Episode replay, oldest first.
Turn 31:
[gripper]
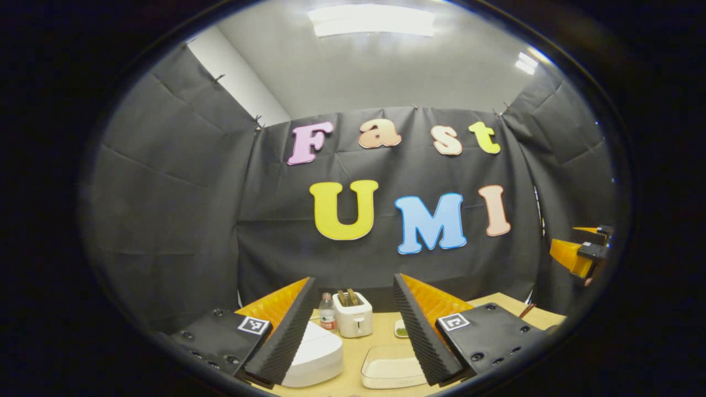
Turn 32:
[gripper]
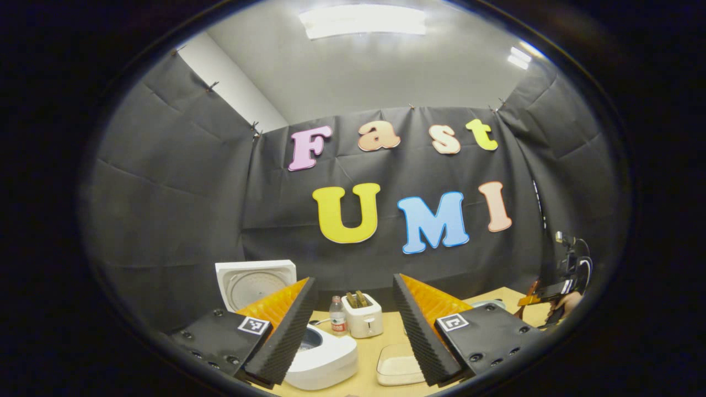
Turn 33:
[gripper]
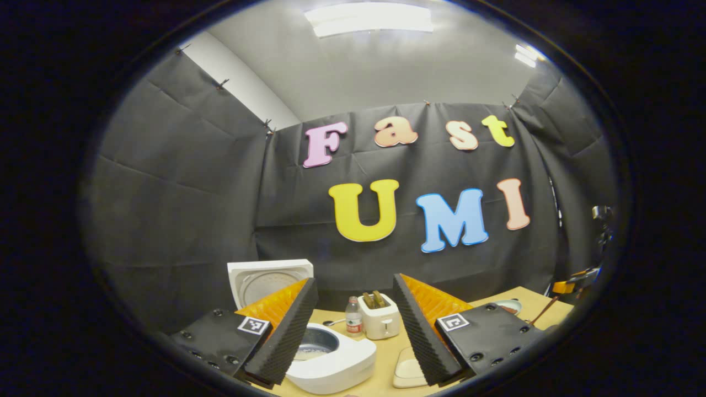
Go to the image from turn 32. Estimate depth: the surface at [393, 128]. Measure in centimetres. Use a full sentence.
From where the picture was taken, the surface at [393, 128] is about 103.2 cm away.
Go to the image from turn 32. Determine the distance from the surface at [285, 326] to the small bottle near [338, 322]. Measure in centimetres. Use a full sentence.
A string stretched from the surface at [285, 326] to the small bottle near [338, 322] would measure 68.7 cm.
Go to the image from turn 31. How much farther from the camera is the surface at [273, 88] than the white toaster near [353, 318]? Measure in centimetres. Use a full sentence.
The range offset of the surface at [273, 88] beyond the white toaster near [353, 318] is 161.0 cm.
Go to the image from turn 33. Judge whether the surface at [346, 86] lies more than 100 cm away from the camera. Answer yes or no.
Yes
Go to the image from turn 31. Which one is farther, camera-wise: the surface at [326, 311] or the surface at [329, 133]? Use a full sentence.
Looking at the surface at [326, 311] and the surface at [329, 133], the one further back is the surface at [329, 133].
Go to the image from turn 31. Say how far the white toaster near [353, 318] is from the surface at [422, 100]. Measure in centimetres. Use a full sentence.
The white toaster near [353, 318] and the surface at [422, 100] sit about 292.9 cm from each other.
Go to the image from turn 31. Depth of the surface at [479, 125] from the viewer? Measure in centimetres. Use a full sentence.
The camera is separated from the surface at [479, 125] by 88.7 cm.
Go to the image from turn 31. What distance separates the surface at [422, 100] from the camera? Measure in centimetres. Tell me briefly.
The surface at [422, 100] is at a depth of 212.9 cm.
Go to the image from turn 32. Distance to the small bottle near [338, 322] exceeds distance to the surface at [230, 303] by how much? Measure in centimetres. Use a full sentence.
Compared with the surface at [230, 303], the small bottle near [338, 322] is farther from the lens by 21.8 cm.
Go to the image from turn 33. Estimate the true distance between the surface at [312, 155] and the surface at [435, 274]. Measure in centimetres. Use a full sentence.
The Euclidean distance from the surface at [312, 155] to the surface at [435, 274] measures 105.9 cm.
